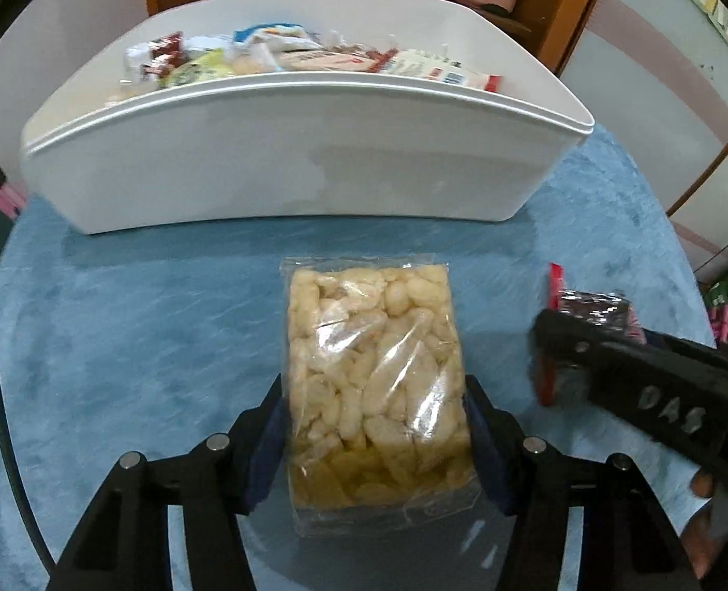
How much distance separates the camera from the white bin at (297, 167)?
(A) 0.135 meters
(B) 0.191 meters
(C) 0.095 meters
(A) 0.135 meters
When you look at this picture and think about how far things are from the camera, which would you say is nearer, pixel (179, 123) or the dark snack bag at (592, 306)?
(A) pixel (179, 123)
(B) the dark snack bag at (592, 306)
(A) pixel (179, 123)
Tell me how far into the scene pixel (577, 142) sits, measured from the camera.
(A) 0.117 meters
(B) 0.057 meters
(A) 0.117 meters
Distance of the white bin at (297, 167) relative to the dark snack bag at (592, 306)?
(A) 0.116 meters
(B) 0.082 meters
(C) 0.058 meters
(D) 0.163 meters
(D) 0.163 meters
how far away is pixel (577, 142) from pixel (459, 489)
(A) 0.160 meters
(B) 0.023 meters
(C) 0.084 meters
(D) 0.044 meters
(A) 0.160 meters
